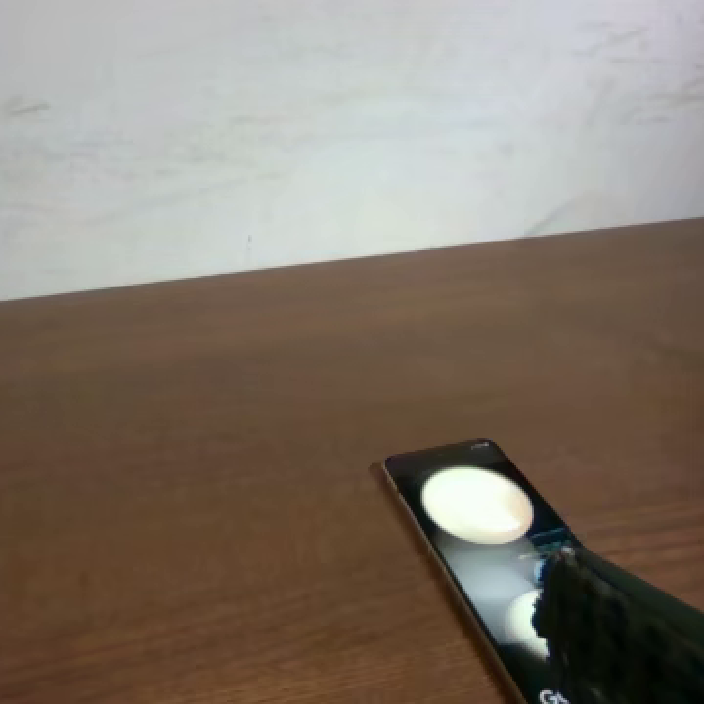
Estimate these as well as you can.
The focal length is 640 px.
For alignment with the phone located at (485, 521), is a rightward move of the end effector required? Yes.
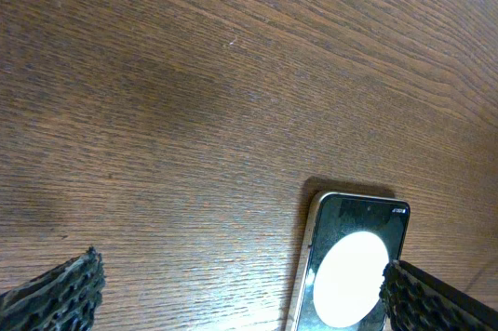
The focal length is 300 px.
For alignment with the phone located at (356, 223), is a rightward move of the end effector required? Yes.
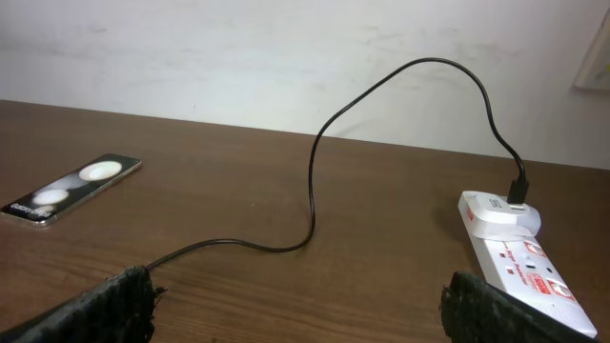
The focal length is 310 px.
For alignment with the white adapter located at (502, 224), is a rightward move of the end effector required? Yes.
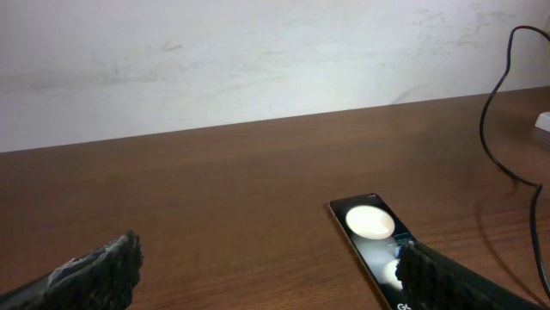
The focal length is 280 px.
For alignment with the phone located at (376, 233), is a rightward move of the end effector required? Yes.
